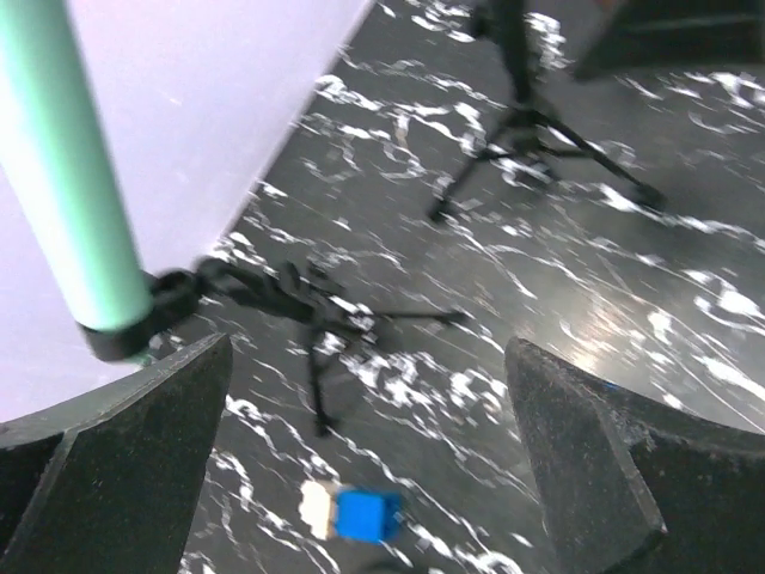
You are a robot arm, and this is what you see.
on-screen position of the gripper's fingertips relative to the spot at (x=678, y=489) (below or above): above
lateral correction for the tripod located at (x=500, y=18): right
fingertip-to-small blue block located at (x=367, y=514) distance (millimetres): 251
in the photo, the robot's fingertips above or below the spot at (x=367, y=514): above
